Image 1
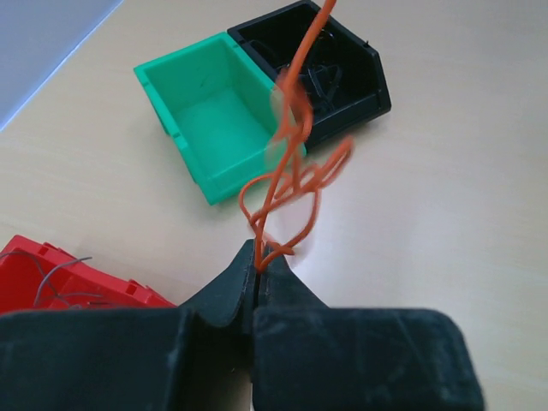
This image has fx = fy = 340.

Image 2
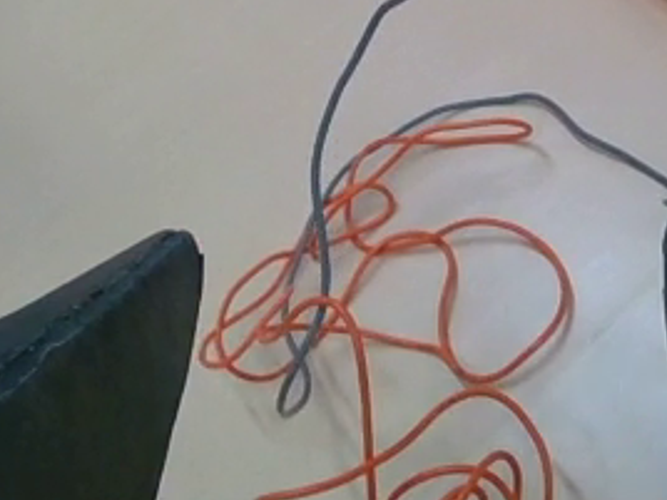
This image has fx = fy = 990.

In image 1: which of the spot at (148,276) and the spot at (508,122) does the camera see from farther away Checking the spot at (148,276) against the spot at (508,122), the farther from the camera turns out to be the spot at (508,122).
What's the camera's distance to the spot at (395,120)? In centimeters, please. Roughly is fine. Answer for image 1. The estimated depth of the spot at (395,120) from the camera is 42 cm.
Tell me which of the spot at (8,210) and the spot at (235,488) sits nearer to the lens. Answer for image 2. In the depth comparison of the spot at (8,210) and the spot at (235,488), the closer one is the spot at (235,488).
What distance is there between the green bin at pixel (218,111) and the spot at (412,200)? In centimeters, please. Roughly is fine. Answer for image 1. The distance separating the green bin at pixel (218,111) and the spot at (412,200) is roughly 26 cm.
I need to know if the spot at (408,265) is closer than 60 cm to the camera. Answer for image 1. Yes
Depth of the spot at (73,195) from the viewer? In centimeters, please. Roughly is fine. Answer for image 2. From the lens, the spot at (73,195) is about 36 cm away.
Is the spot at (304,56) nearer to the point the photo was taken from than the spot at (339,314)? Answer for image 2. No
